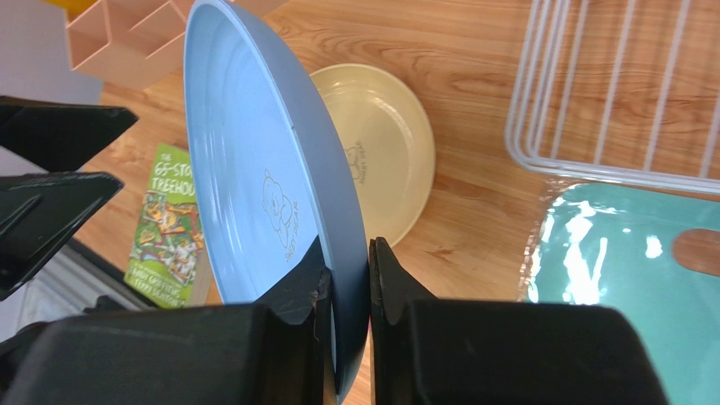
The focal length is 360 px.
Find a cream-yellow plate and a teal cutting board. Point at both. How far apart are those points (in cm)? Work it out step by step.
Cream-yellow plate: pixel (381, 121), depth ≈ 36.3 cm
Teal cutting board: pixel (606, 265), depth ≈ 28.0 cm
Gap across the image ≈ 21.3 cm
Depth gap = 36.3 − 28.0 = 8.3 cm
Total distance = √(gap across the image² + depth gap²) = √(21.3² + 8.3²) = 22.9 cm
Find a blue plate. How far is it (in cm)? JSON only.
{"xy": [271, 170], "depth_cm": 19.0}
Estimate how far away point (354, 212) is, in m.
0.108
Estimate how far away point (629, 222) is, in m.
0.274
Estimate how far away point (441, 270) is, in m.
0.335
